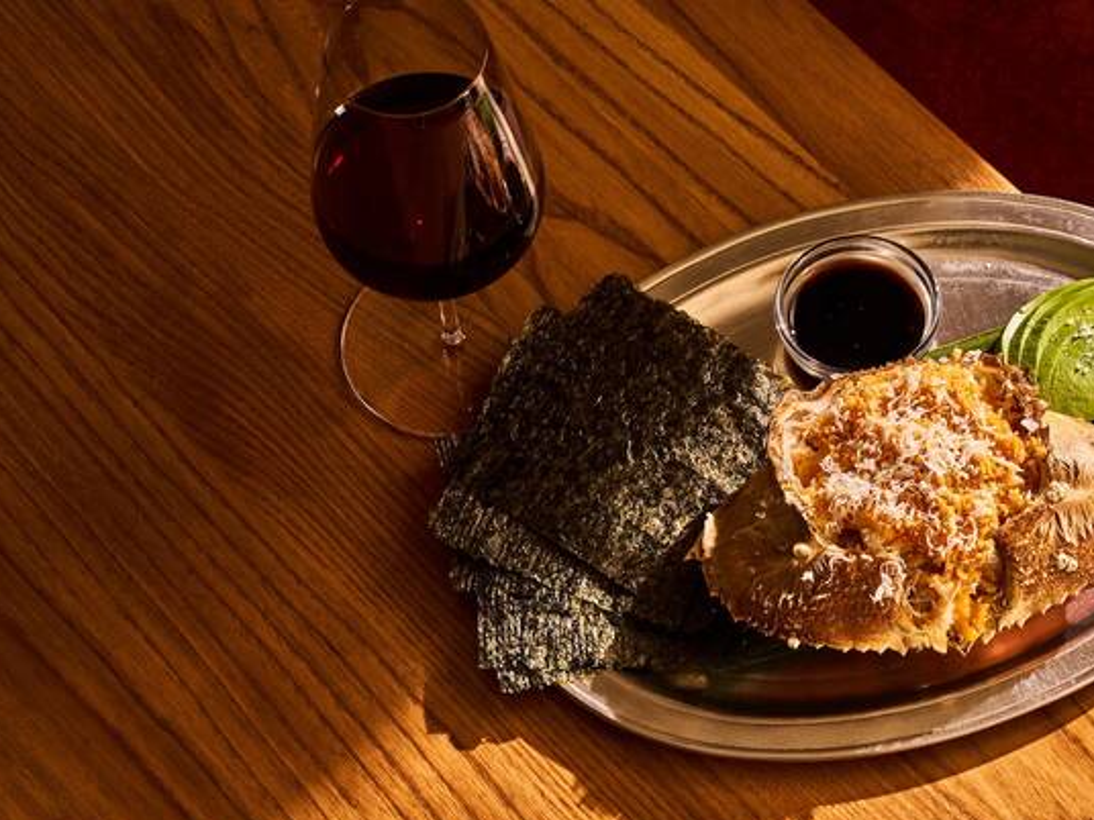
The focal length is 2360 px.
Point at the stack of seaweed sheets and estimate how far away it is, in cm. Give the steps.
Pixel: (599, 484)
Edges: (517, 688), (668, 309)
Apparent span = √((668 - 517)² + (688 - 309)²) = 408 px
True span ≈ 16.8 cm
Depth = focal length · true span / apparent span = 2360 · 16.8 / 408 = 97.2 cm
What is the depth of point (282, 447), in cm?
102.5
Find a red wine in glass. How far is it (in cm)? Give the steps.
Pixel: (425, 186)
Edges: (372, 84), (480, 288)
Apparent span = √((480 - 372)² + (288 - 84)²) = 231 px
True span ≈ 9.0 cm
Depth = focal length · true span / apparent span = 2360 · 9.0 / 231 = 91.9 cm
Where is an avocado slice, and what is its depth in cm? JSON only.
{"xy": [1084, 300], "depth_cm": 99.5}
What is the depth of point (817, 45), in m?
1.10
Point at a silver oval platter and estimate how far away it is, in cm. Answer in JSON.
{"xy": [1092, 621], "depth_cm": 96.2}
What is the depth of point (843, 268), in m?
1.01
